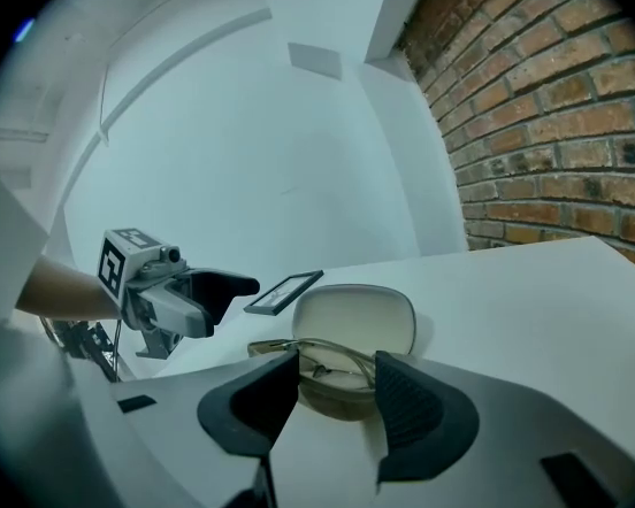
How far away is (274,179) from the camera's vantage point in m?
0.661

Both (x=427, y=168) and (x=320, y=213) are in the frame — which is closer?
(x=427, y=168)

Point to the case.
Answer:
(353, 318)

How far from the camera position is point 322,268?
717 mm

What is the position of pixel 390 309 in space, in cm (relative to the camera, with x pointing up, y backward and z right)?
(-5.3, -15.1, 6.9)

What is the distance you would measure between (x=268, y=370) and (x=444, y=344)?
0.551 feet

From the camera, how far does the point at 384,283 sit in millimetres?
313

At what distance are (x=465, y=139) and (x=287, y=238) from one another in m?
0.702

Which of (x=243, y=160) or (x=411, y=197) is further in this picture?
(x=243, y=160)

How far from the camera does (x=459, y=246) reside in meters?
0.518

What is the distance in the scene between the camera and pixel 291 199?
0.673 meters

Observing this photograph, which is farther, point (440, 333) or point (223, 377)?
point (440, 333)

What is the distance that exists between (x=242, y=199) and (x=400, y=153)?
0.616 metres

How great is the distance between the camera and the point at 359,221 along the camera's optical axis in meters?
0.675

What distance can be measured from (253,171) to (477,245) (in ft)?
2.865

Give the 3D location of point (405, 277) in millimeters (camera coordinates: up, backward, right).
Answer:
(-44, -300, 166)

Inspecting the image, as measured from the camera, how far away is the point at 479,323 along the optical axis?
0.133m

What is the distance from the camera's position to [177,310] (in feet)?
0.339
